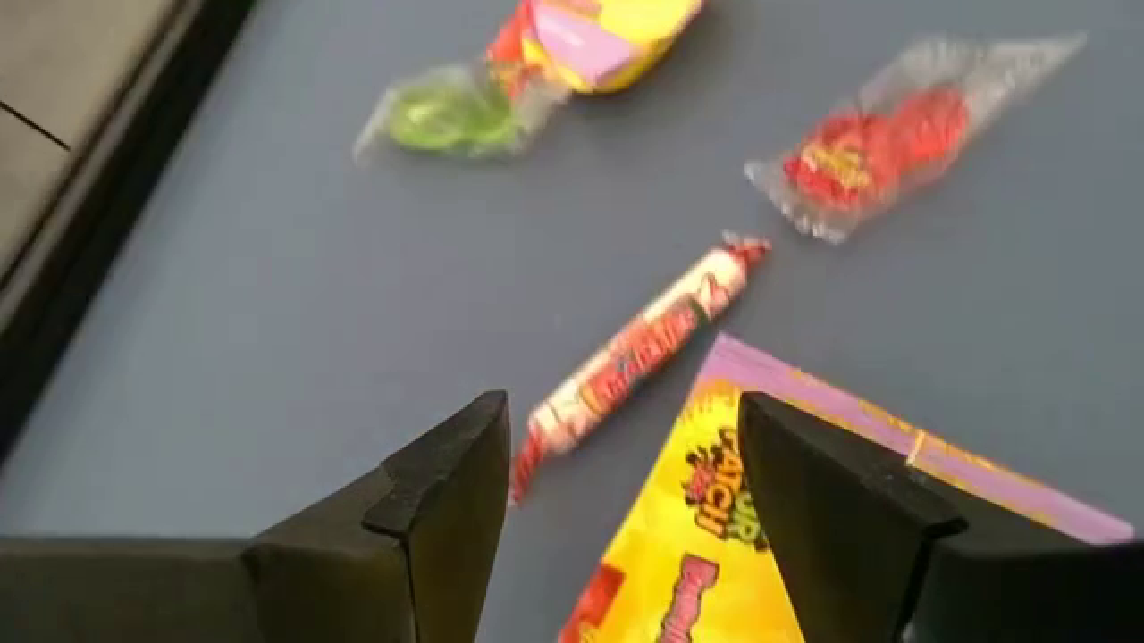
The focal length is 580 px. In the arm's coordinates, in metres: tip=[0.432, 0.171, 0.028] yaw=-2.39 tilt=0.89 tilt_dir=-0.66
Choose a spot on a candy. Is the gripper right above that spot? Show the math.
Candy: at (594, 392)
Going straight down, the gripper lands at: (644, 468)
Gap right in the picture ≈ -0.010 m
Gap up in the picture ≈ 0.016 m
Picture right, in the arm's axes = (cos(yaw), sin(yaw)) = (cos(-2.39), sin(-2.39)) = (-0.731, -0.683)
Picture up, in the arm's axes = (-sin(yaw), cos(yaw)) = (0.683, -0.731)
Move = gap right × picture right + gap up × picture up = -0.010 × (-0.731, -0.683) + 0.016 × (0.683, -0.731) = (0.018, -0.005) m
Target = tip + move = (0.432, 0.171) + (0.018, -0.005) = (0.450, 0.166) m
Distance to move = √(0.018² + (-0.005)²) = 0.019 m
Lined up (within 0.02 m)? 0.019 < 0.02, so yes
